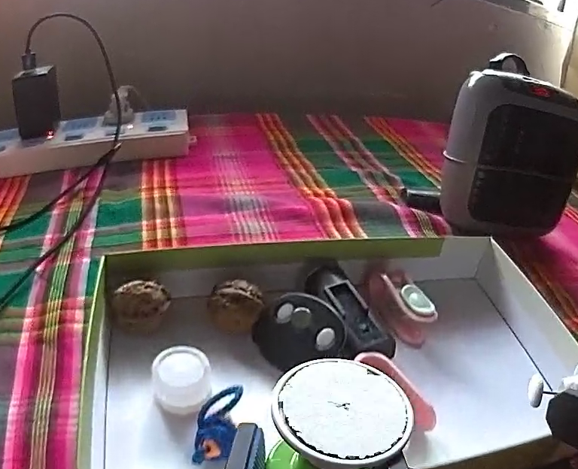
Operator: Give the depth of the white cap located at (181,379) relative to the camera. A rough figure will do.
Robot: 19 centimetres.
Operator: Estimate, in the real 3D scene, the distance from the white tray located at (510,334) to the white cap located at (181,379). A rough figure will do.
Robot: 20 centimetres.
Operator: What is the distance between point (275,61) and point (575,35), measured point to point? A rough figure will do.
Robot: 48 centimetres.
Operator: Depth estimate for the white power strip located at (89,142), please. A rough figure will do.
Robot: 40 centimetres.
Operator: Next: point (292,17) or the white tray located at (510,334), which is closer to the camera?
Robot: The white tray located at (510,334).
Operator: distance camera the black key fob located at (303,330)
A rough figure will do.
Robot: 22 centimetres.
